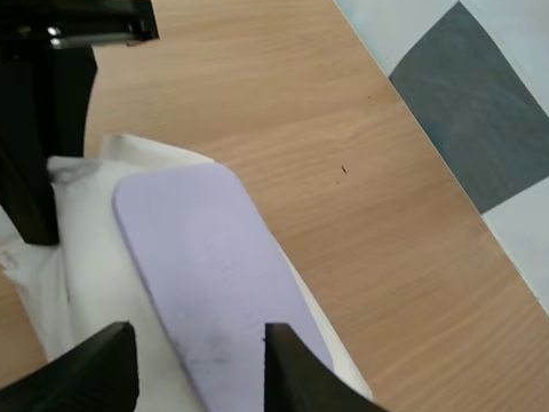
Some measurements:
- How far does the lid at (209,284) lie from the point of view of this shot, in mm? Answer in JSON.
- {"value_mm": 164}
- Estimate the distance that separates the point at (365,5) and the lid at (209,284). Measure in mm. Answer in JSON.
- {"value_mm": 368}
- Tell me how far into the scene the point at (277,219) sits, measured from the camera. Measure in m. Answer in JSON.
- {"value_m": 0.308}
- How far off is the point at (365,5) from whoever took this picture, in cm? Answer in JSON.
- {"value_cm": 43.5}
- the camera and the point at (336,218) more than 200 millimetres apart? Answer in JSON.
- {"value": true}
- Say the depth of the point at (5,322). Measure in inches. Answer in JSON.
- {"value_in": 8.5}
